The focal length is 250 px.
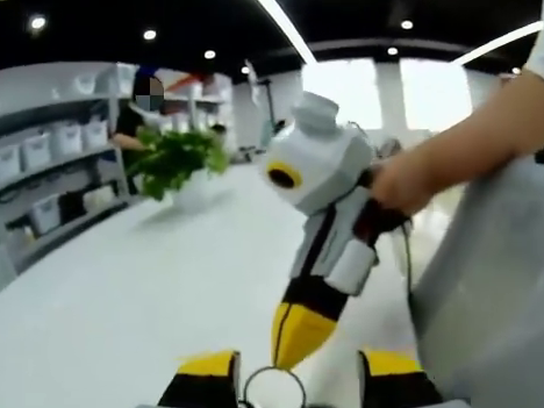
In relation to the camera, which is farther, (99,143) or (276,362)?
(99,143)

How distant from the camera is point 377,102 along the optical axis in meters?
4.370

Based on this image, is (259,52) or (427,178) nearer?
(427,178)

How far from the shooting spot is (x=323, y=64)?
14.819 ft

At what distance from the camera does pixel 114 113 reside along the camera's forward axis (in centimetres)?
197.5

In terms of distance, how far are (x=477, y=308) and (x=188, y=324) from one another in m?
0.319

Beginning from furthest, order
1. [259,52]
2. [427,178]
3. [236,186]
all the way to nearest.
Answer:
[259,52] > [236,186] > [427,178]

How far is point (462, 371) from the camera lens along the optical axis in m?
0.128

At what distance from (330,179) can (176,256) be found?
0.415 meters

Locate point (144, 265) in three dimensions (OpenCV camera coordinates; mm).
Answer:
(-269, 120, 459)

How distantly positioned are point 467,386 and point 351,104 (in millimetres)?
5139

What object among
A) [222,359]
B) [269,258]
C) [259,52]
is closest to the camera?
[222,359]

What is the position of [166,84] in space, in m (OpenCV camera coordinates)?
(-1.645, -1.898, 3.295)

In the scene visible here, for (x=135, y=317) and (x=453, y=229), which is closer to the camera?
(x=453, y=229)

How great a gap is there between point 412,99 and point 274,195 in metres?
4.795

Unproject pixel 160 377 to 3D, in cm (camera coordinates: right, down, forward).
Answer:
(-12.0, 17.2, 19.0)

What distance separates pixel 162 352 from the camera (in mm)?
225

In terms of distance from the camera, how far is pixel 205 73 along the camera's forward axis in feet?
13.158

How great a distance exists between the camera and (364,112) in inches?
177.13

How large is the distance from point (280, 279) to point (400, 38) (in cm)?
478.8

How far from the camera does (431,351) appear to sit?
0.177 metres

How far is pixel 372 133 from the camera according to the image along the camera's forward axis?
14.910 feet

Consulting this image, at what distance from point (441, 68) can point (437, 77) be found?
0.253 m
